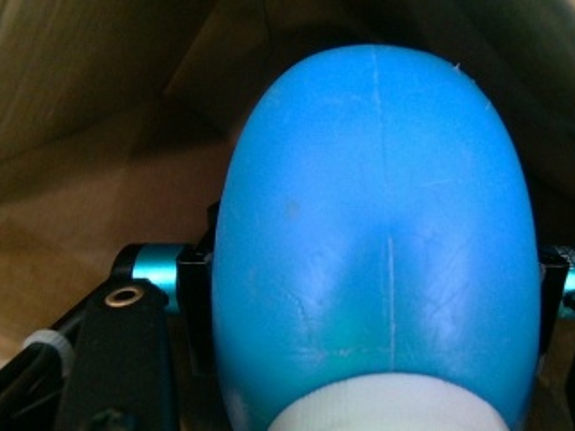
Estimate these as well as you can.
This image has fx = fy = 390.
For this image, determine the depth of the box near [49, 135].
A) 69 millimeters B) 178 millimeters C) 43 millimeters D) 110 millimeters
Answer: D)
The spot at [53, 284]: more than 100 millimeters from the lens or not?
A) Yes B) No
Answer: B)
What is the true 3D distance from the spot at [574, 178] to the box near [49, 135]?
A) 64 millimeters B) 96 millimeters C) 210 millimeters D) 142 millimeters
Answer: D)
